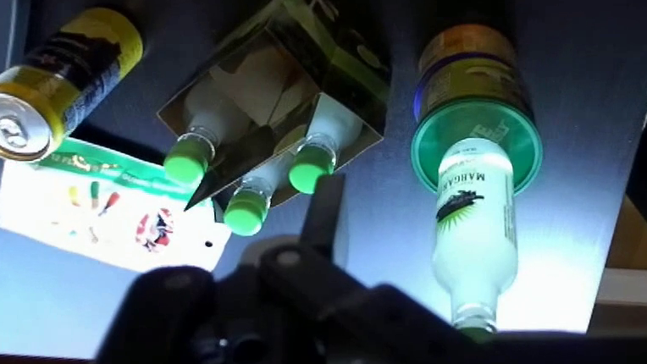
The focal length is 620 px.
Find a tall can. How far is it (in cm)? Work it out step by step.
Position in the image: (57, 84)
Opposite edges: (32, 51), (83, 119)
Size in pixels = √((83 − 32)² + (119 − 51)²) = 85 px
Real size ≈ 5.8 cm
Depth = focal length × real size ÷ size in pixels = 620 × 5.8 ÷ 85 = 42.3 cm
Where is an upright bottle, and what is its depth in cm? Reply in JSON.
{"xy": [474, 220], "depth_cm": 33.4}
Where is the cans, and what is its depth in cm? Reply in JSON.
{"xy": [469, 68], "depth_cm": 42.9}
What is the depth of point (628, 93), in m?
0.526
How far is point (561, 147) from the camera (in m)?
0.558
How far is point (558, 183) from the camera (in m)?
0.580
